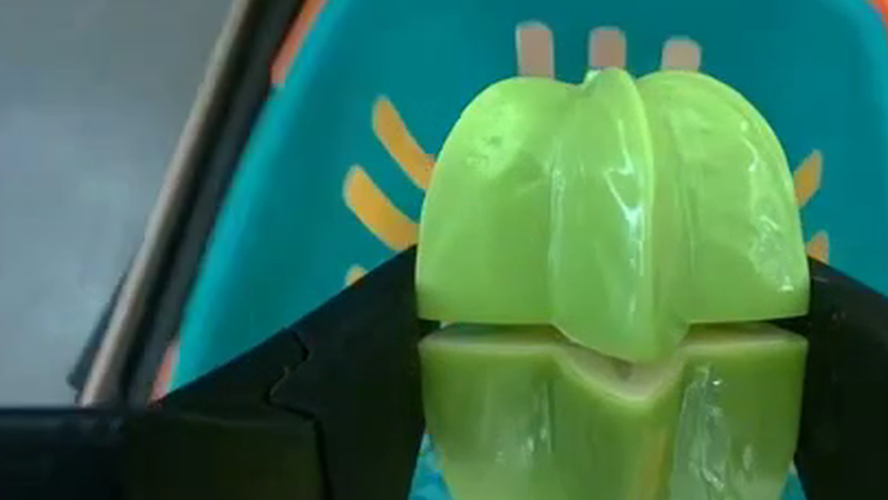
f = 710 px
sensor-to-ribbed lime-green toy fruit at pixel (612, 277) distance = 81 millimeters
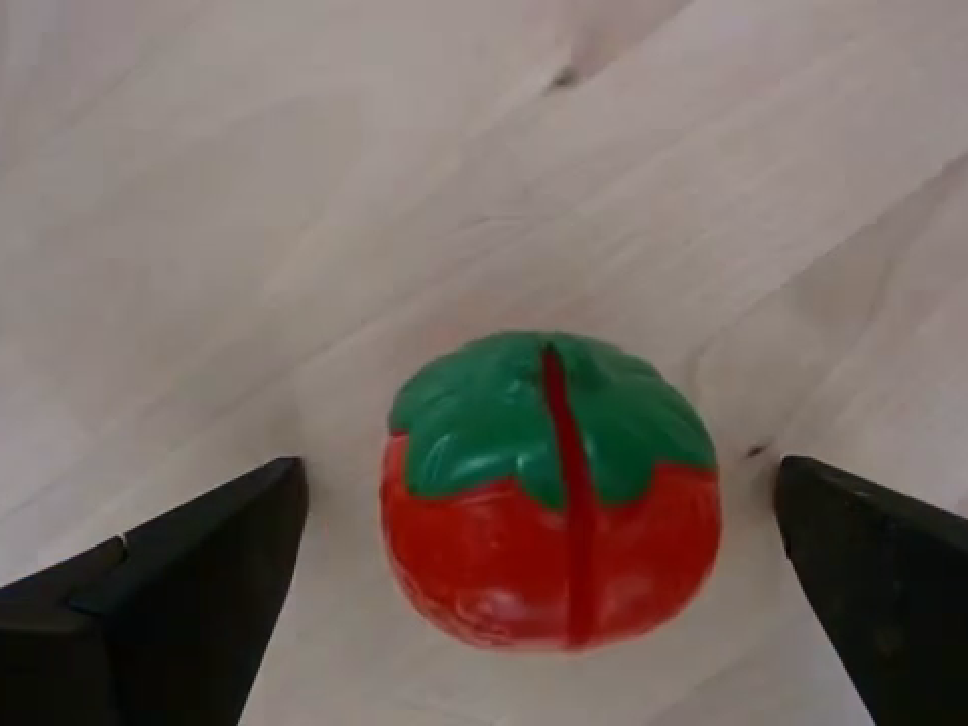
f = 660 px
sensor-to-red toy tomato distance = 70 millimeters
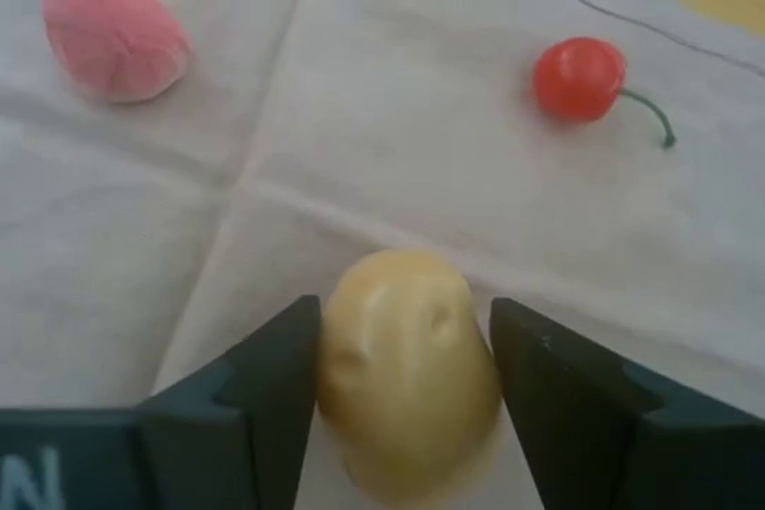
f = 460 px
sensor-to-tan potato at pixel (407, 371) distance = 88 millimeters
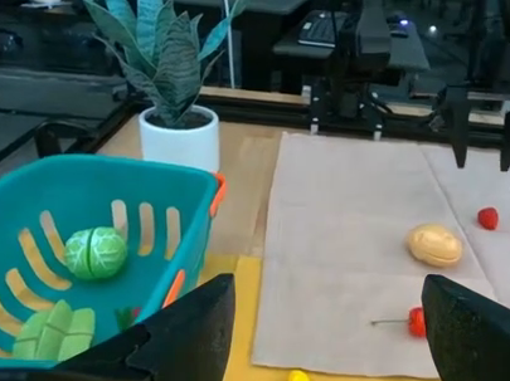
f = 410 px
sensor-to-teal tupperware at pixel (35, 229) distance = 337 millimeters
